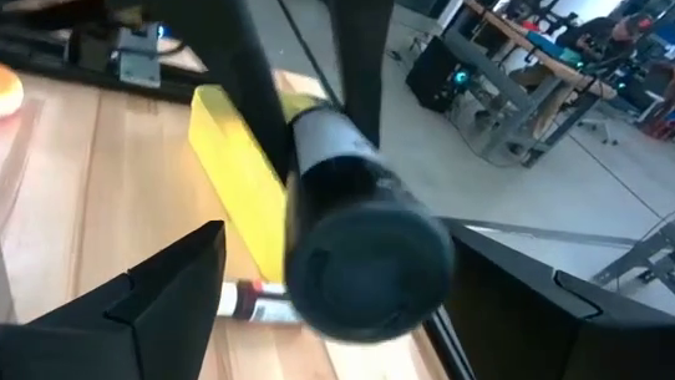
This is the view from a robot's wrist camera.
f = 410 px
how much do we shift the wrist sideways to center the fingers on the bottle at (369,246)
Use inches. Number only. Count right as positive. Answer: 0.1
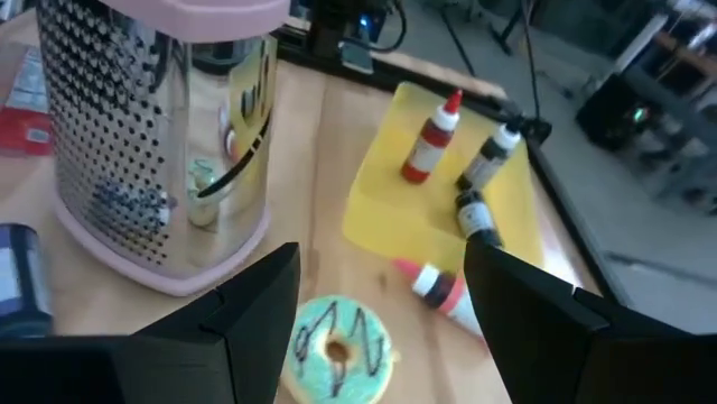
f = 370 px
how much do we shift the wrist sideways to center the fingers on the donut at (337,370)
Use inches. Number only. Use signs: + is right. Answer: -0.9
